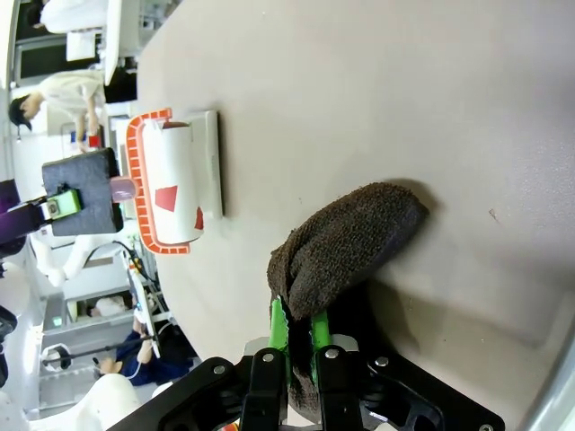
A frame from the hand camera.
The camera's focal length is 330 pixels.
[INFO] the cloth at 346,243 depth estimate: 12.7 centimetres
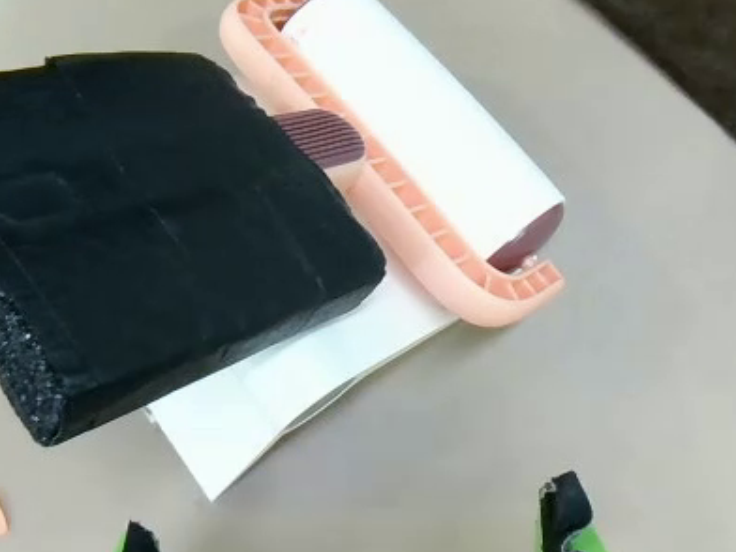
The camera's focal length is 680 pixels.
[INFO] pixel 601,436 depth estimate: 23.1 centimetres
